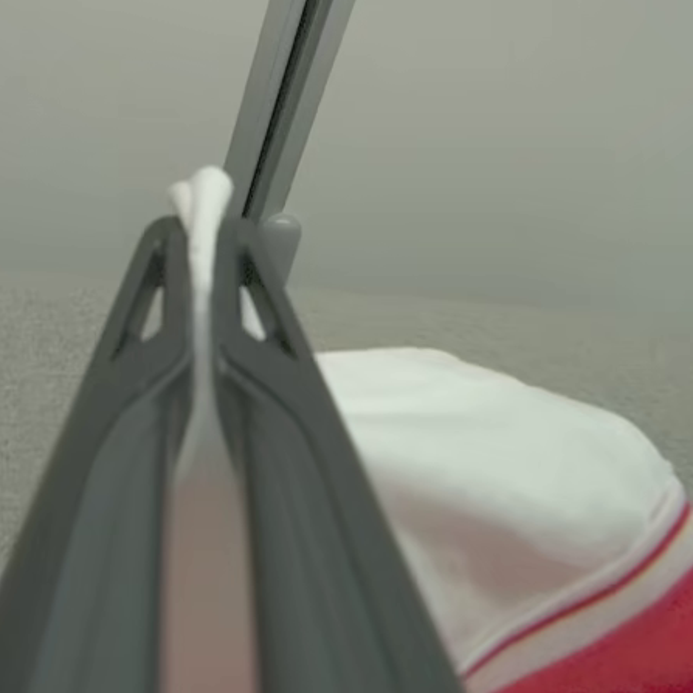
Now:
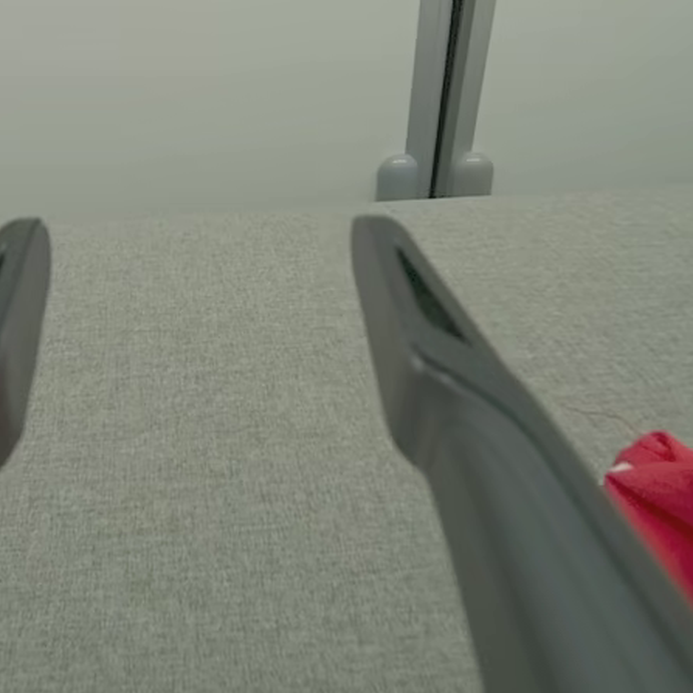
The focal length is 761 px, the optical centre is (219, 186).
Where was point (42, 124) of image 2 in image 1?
out of view
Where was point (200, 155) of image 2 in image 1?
out of view
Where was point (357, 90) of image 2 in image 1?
[172, 126]
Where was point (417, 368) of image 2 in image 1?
on the gripper
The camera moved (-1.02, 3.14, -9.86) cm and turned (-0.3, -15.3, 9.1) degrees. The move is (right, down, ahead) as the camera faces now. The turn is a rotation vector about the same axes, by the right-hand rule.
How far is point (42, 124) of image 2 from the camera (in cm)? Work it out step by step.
In image 1: out of view, so can't triangulate
Estimated depth ≈ 72.1 cm
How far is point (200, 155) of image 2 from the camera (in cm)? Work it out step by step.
In image 1: out of view, so can't triangulate
Estimated depth ≈ 74.5 cm
